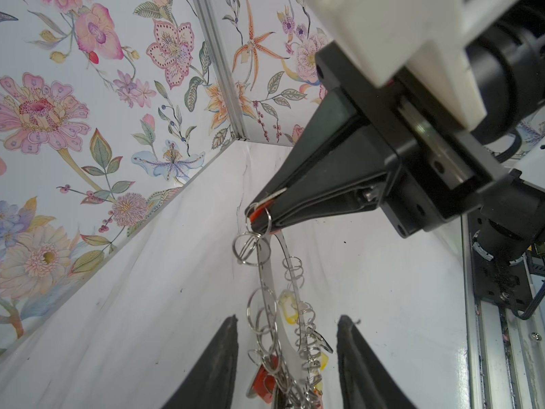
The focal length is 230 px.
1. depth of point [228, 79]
about 808 mm
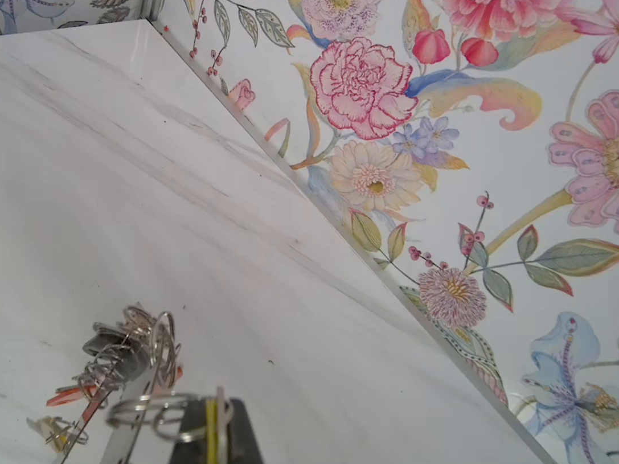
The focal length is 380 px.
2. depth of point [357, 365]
about 519 mm
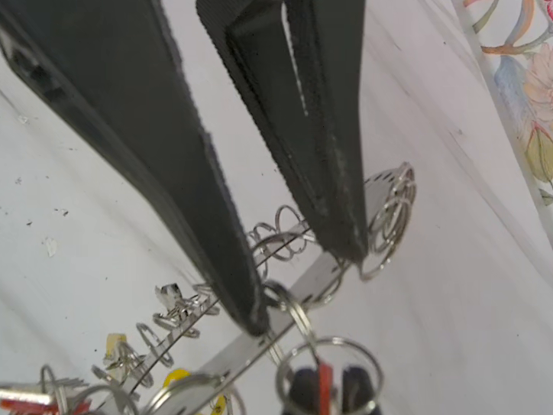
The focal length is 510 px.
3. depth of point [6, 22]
about 80 mm
